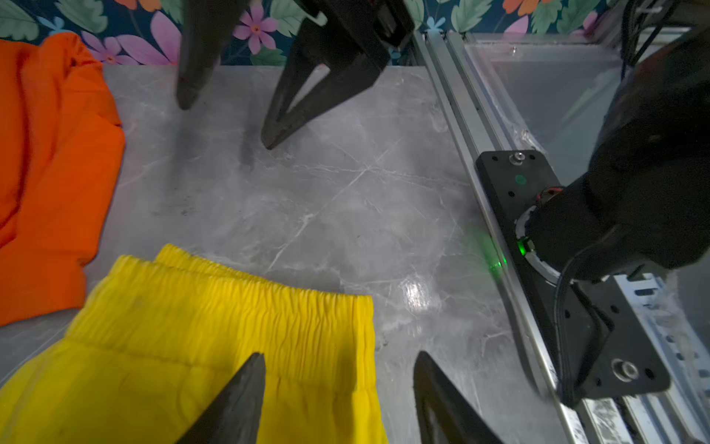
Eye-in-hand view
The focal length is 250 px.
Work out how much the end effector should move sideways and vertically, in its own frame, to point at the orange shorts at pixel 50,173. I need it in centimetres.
left 22.6; up 3.5

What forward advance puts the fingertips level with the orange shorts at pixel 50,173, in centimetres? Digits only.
13.2

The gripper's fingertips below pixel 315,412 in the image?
no

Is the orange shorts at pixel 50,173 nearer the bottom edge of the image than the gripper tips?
no

